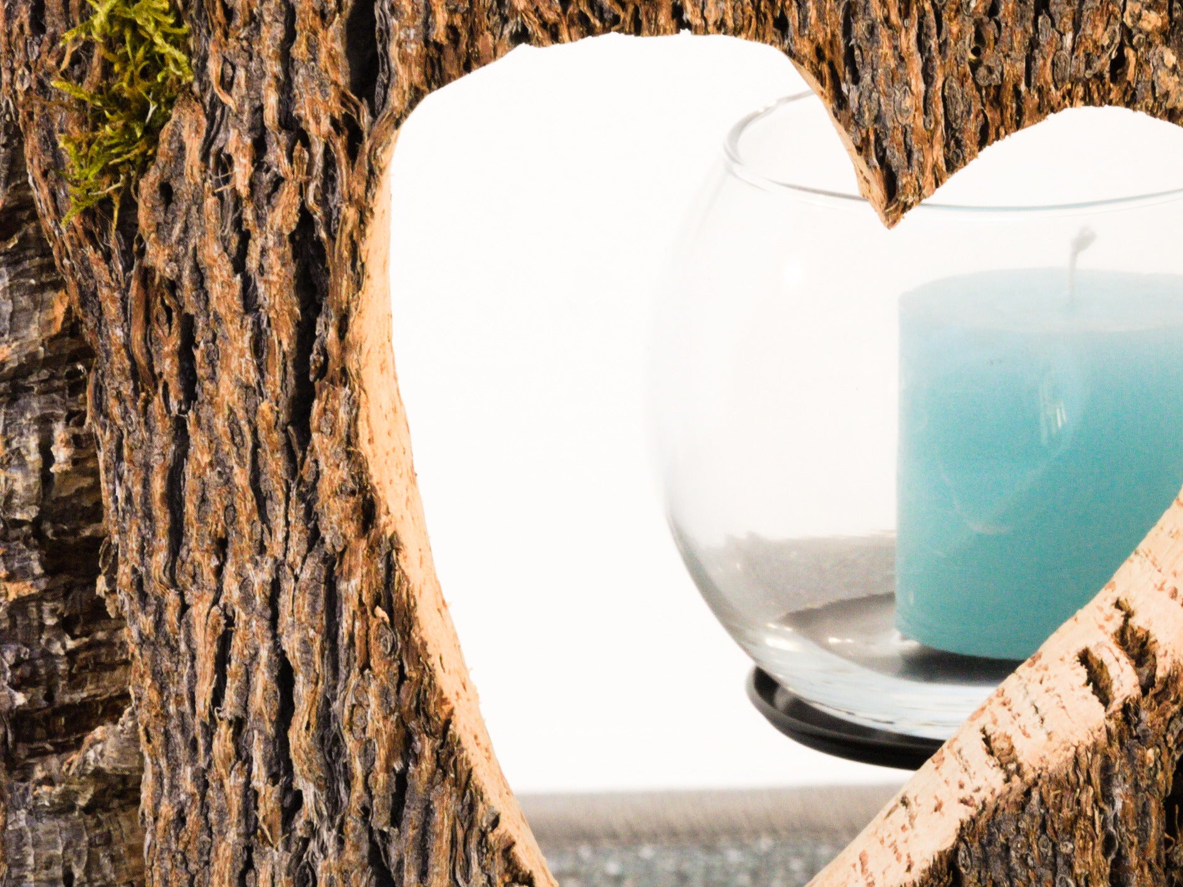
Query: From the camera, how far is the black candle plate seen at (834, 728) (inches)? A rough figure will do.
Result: Estimated at 22 in.
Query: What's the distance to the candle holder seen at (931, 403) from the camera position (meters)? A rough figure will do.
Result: The camera is 0.52 m from the candle holder seen at (931, 403).
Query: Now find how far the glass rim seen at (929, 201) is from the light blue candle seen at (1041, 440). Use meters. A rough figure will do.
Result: Roughly 0.05 m.
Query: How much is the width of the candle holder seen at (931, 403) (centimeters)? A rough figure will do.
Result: 11 cm
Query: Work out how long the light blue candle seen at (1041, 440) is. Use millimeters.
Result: 66 mm end to end.
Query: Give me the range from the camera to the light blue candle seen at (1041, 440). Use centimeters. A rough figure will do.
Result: About 52 cm from the camera.
